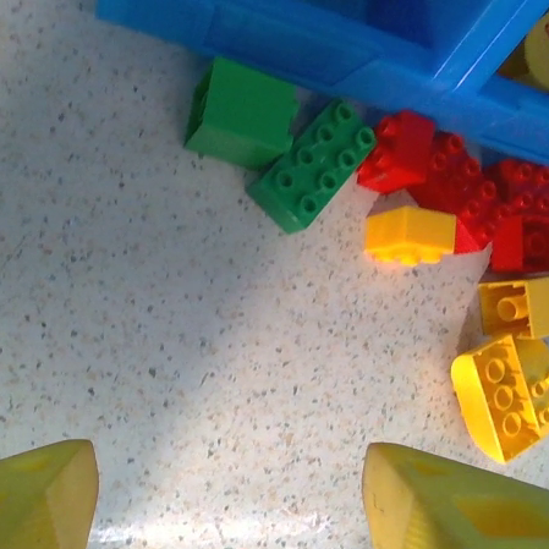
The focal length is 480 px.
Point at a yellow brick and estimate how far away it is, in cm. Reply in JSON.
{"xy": [408, 235], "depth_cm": 22.8}
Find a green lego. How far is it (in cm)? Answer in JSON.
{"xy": [302, 182], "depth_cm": 22.4}
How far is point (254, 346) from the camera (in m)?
0.233
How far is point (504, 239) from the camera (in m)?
0.271
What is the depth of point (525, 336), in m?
0.257
